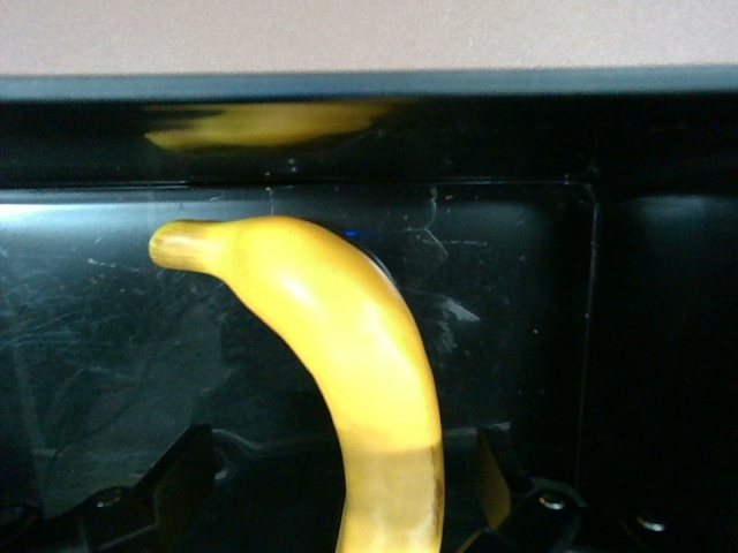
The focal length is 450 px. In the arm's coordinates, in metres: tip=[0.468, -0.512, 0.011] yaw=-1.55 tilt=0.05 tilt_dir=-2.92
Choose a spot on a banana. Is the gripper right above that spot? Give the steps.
Banana: pixel (321, 294)
Spot straight below the gripper: (344, 450)
Gap right in the picture ≈ -0.004 m
Gap up in the picture ≈ 0.063 m
Picture right, in the arm's axes = (cos(yaw), sin(yaw)) = (cos(-1.55), sin(-1.55)) = (0.021, -1.000)
Picture up, in the arm's axes = (-sin(yaw), cos(yaw)) = (1.000, 0.021)
Move = gap right × picture right + gap up × picture up = -0.004 × (0.021, -1.000) + 0.063 × (1.000, 0.021) = (0.063, 0.005) m
Target = tip + move = (0.468, -0.512) + (0.063, 0.005) = (0.531, -0.507) m
Length of the move = √(0.063² + 0.005²) = 0.063 m
Lined up (within 0.02 m)? 0.063 ≥ 0.02, so no
